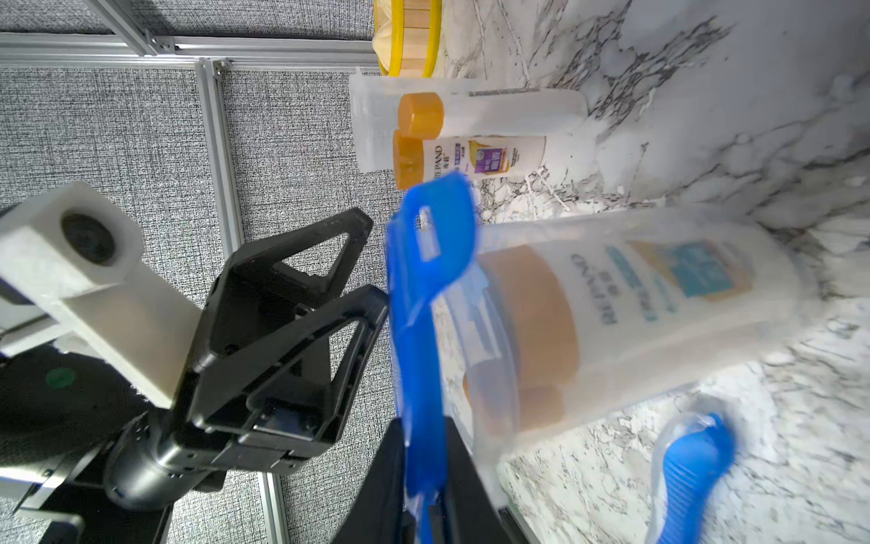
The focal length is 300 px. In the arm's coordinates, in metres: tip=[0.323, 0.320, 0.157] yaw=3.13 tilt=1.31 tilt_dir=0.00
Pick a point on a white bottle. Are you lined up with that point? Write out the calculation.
White bottle: pixel (509, 112)
Going straight down, the gripper lands at: (734, 358)
Offset right in the image ≈ -0.126 m
Offset up in the image ≈ 0.082 m
Image right, in the arm's axes = (cos(yaw), sin(yaw)) = (cos(3.13), sin(3.13)) = (-1.000, 0.012)
Image up, in the arm's axes = (-sin(yaw), cos(yaw)) = (-0.012, -1.000)
Move = offset right * image right + offset up * image up = -0.126 * (-1.000, 0.012) + 0.082 * (-0.012, -1.000) = (0.125, -0.084) m
Target = tip + move = (0.323, 0.320) + (0.125, -0.084) = (0.448, 0.236) m
Length of the move = sqrt(0.125^2 + (-0.084)^2) = 0.151 m
Lined up (within 0.02 m)? 0.151 >= 0.02, so no
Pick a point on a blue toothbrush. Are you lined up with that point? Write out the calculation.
Blue toothbrush: pixel (699, 456)
Going straight down, the gripper lands at: (734, 358)
Offset right in the image ≈ 0.005 m, after correcting for the viewing angle (in raw pixels, the point is left of the landing spot)
Offset up in the image ≈ -0.056 m
Image right, in the arm's axes = (cos(yaw), sin(yaw)) = (cos(3.13), sin(3.13)) = (-1.000, 0.012)
Image up, in the arm's axes = (-sin(yaw), cos(yaw)) = (-0.012, -1.000)
Move = offset right * image right + offset up * image up = 0.005 * (-1.000, 0.012) + (-0.056) * (-0.012, -1.000) = (-0.004, 0.056) m
Target = tip + move = (0.323, 0.320) + (-0.004, 0.056) = (0.319, 0.376) m
Length of the move = sqrt((-0.004)^2 + 0.056^2) = 0.056 m
Lined up (within 0.02 m)? 0.056 >= 0.02, so no
